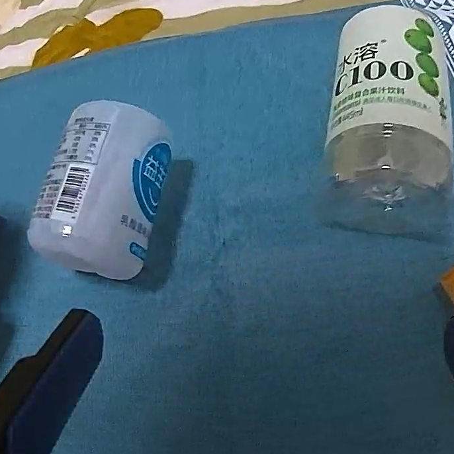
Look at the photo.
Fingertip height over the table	6.6 cm.
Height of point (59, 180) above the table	5.9 cm.
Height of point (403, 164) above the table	4.4 cm.
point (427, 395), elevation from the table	0.0 cm.
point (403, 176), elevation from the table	3.7 cm.
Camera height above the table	19.8 cm.
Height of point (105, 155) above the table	5.8 cm.
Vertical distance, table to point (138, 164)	4.7 cm.
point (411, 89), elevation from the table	6.2 cm.
